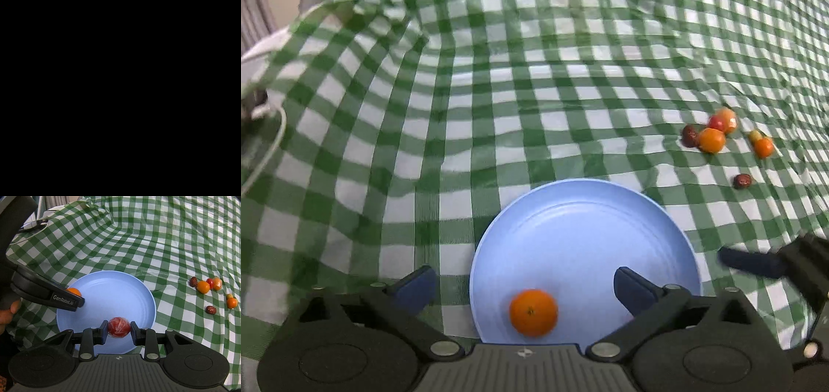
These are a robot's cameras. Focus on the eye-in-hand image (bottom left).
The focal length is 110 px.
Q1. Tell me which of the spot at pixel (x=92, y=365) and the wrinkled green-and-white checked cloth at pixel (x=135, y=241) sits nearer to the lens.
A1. The spot at pixel (x=92, y=365).

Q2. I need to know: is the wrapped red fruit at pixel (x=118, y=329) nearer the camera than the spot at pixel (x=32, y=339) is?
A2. Yes.

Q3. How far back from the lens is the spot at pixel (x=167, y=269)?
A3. ~319 mm.

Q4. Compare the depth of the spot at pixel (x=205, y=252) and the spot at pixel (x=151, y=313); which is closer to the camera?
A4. The spot at pixel (x=151, y=313).

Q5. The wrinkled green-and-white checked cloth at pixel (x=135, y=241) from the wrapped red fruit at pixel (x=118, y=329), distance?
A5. ~403 mm.

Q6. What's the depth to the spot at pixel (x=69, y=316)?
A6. ~219 mm.

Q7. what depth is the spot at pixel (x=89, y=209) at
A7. ~368 mm.

